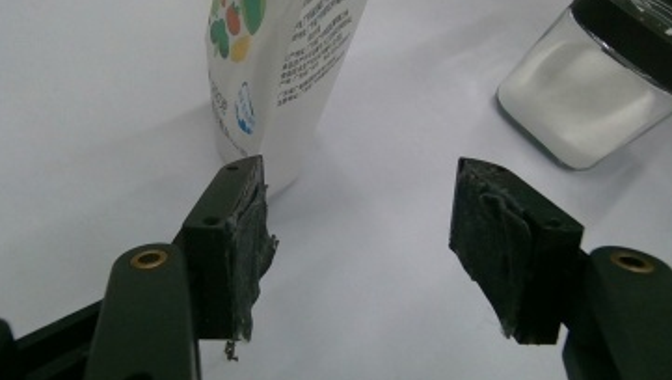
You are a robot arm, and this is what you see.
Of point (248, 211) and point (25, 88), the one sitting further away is point (25, 88).
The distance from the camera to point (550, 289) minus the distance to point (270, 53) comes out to -46 mm.
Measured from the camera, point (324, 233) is 175 mm away.
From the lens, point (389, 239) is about 183 mm away.
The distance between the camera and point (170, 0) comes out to 222 mm.
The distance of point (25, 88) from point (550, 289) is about 208 mm.
